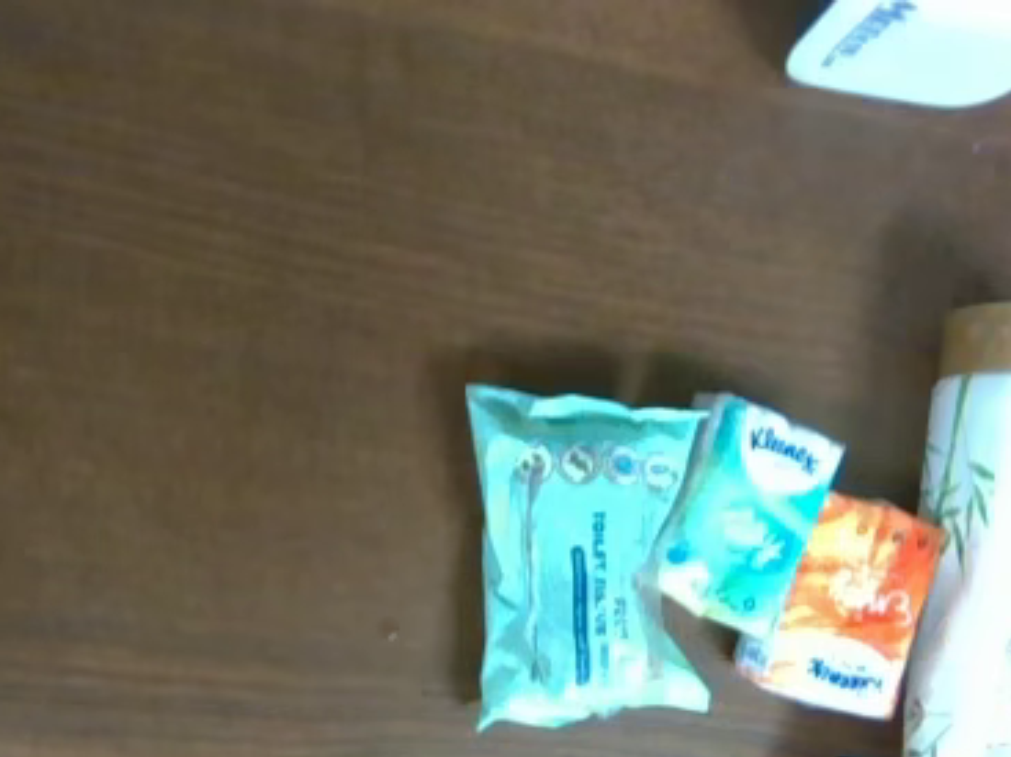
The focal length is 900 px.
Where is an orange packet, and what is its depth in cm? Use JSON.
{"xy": [833, 656], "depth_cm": 32.5}
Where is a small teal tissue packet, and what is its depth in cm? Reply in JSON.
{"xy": [582, 458], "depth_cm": 30.6}
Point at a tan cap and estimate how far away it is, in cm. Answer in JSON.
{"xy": [1004, 334], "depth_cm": 31.1}
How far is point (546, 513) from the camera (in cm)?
30.7
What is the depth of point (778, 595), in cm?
31.8
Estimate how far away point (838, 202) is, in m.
0.346
